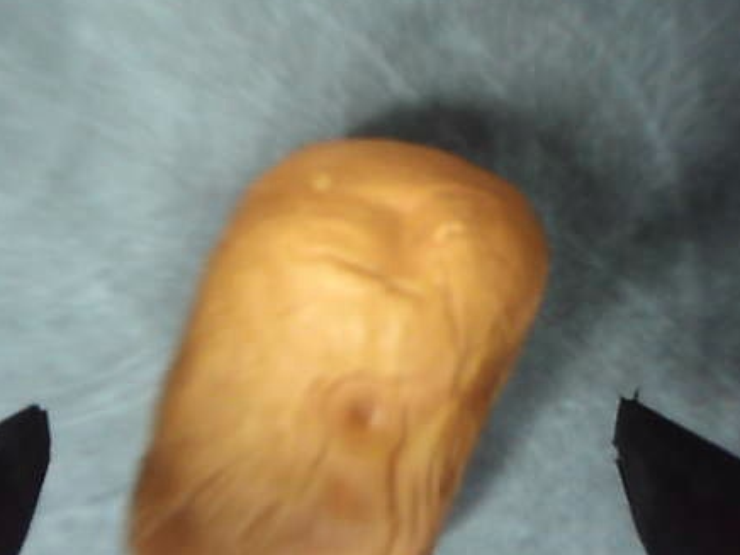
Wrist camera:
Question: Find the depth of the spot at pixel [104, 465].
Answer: About 0.16 metres

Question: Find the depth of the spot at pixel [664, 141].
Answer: About 0.13 metres

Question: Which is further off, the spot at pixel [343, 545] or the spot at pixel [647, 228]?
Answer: The spot at pixel [647, 228]

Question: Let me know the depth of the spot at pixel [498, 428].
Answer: About 0.15 metres

